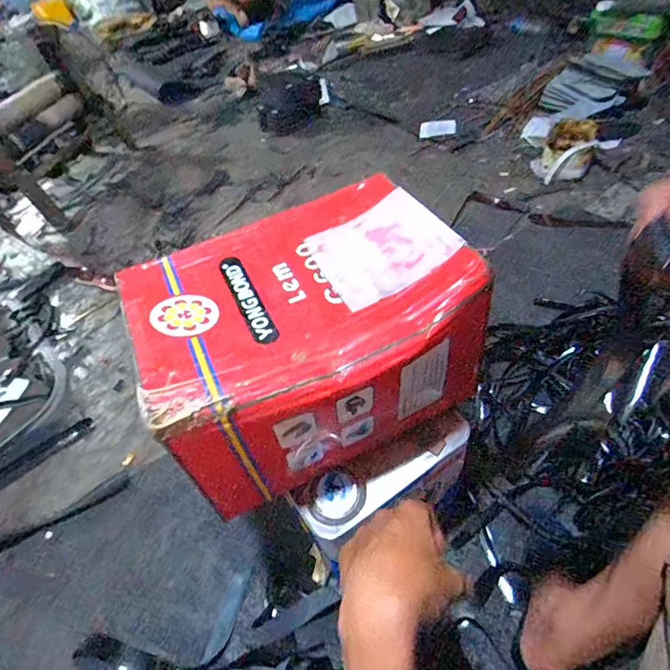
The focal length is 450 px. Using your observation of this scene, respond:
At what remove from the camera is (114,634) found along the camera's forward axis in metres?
0.686

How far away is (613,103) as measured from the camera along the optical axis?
129.9 centimetres

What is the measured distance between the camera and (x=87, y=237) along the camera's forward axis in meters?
1.505

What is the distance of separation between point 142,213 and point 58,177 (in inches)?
20.14

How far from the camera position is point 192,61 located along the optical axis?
2387mm

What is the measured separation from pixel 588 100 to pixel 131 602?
1.679m

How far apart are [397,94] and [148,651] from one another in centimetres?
195.7

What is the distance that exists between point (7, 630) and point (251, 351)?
0.681 m

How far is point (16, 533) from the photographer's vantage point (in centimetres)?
79.5

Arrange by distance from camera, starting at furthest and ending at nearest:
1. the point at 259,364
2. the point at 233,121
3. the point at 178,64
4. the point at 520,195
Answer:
the point at 178,64, the point at 233,121, the point at 520,195, the point at 259,364

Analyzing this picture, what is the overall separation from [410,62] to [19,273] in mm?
1758

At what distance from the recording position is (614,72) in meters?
1.299

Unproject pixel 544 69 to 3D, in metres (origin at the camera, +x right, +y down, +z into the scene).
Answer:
(0.690, -0.876, 1.465)

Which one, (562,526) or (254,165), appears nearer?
(562,526)

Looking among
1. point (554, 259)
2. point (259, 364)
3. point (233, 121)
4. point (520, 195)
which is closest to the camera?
point (259, 364)

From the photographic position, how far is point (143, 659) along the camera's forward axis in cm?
66.7

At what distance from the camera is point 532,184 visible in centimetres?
123.9

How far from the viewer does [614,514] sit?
2.313 ft

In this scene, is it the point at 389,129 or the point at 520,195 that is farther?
the point at 389,129

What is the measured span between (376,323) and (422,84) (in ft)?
5.815

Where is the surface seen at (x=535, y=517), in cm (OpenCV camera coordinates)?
(32.2, 29.1, 73.2)

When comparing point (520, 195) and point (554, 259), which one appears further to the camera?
point (520, 195)

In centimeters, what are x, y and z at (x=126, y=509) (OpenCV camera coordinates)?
(-37.4, 31.1, 80.5)
